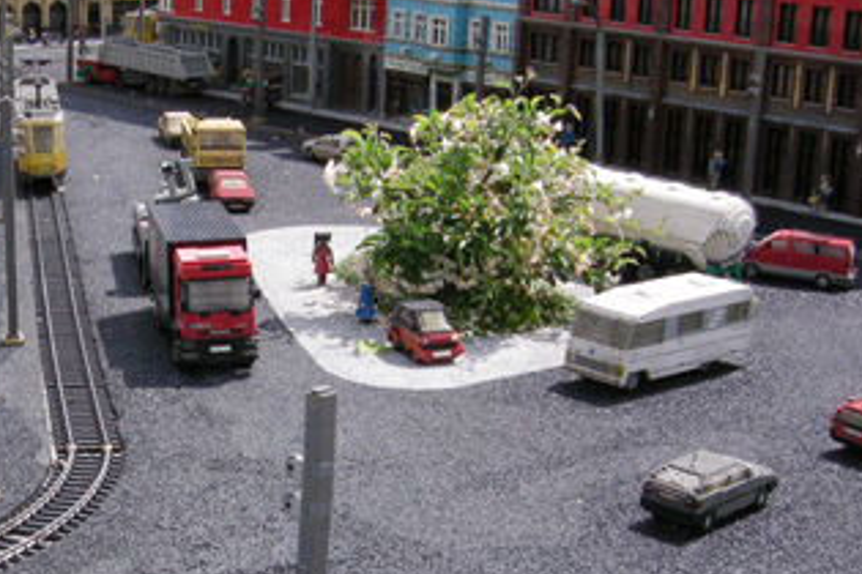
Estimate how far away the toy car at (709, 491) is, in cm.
226.6
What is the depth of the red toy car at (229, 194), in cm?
429.2
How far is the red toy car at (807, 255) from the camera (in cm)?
360.5
